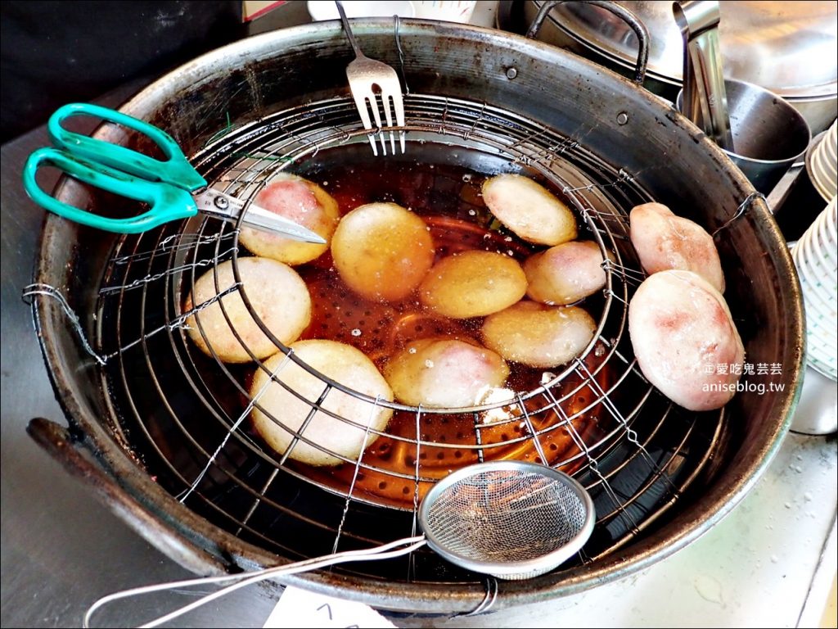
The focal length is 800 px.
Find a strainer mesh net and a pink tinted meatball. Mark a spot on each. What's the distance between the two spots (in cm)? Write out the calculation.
Strainer mesh net: at (505, 517), depth ≈ 46.0 cm
Pink tinted meatball: at (686, 339), depth ≈ 50.5 cm
Difference across the image ≈ 15.6 cm
Depth difference = 50.5 - 46.0 = 4.5 cm
Straight-line distance = √(difference across the image² + depth difference²) = √(15.6² + 4.5²) = 16.2 cm
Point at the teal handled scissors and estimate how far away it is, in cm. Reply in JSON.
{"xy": [139, 178], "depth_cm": 50.5}
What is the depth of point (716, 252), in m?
0.56
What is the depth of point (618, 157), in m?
0.62
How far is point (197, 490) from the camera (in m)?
0.49
